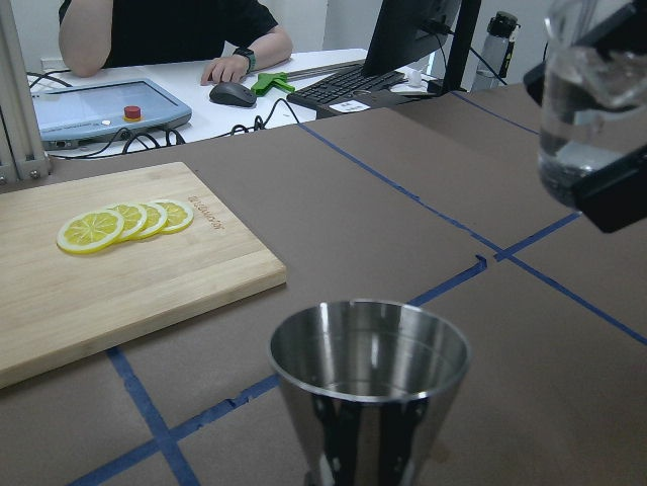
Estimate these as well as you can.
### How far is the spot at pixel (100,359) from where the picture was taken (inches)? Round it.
14 inches.

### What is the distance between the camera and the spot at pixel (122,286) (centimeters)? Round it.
39 centimeters.

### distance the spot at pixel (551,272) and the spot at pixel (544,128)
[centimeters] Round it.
42 centimeters.

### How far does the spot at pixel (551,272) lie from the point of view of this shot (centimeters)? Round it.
51 centimeters.

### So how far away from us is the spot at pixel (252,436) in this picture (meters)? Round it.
0.31 meters.

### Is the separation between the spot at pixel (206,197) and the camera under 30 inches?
Yep.

